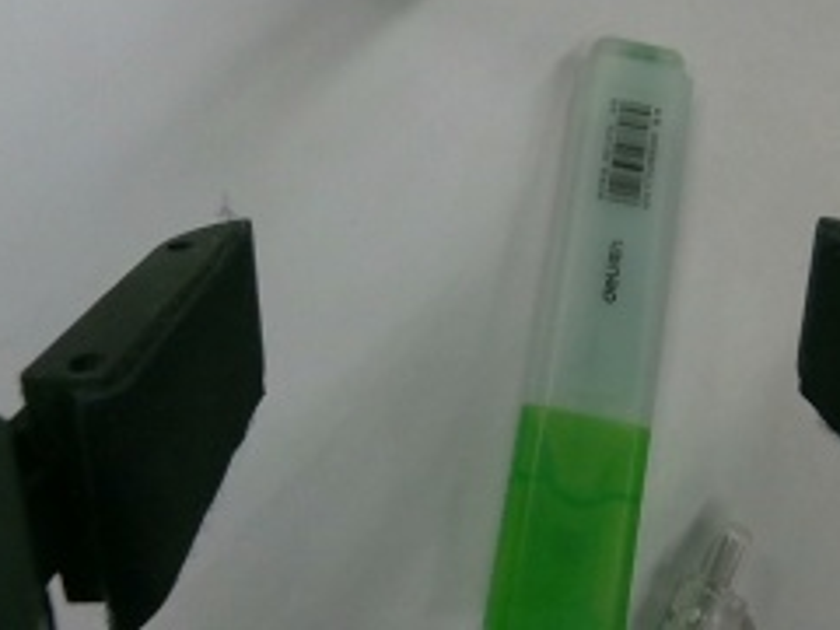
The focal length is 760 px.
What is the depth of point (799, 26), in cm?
18.5
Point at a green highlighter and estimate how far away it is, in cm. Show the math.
Position in the image: (572, 505)
Edges: (541, 332), (655, 351)
Size in pixels = √((655 − 541)² + (351 − 332)²) = 116 px
True size ≈ 2.2 cm
Distance = focal length × true size ÷ size in pixels = 760 × 2.2 ÷ 116 = 14.4 cm
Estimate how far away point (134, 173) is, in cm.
16.8
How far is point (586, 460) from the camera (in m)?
0.136
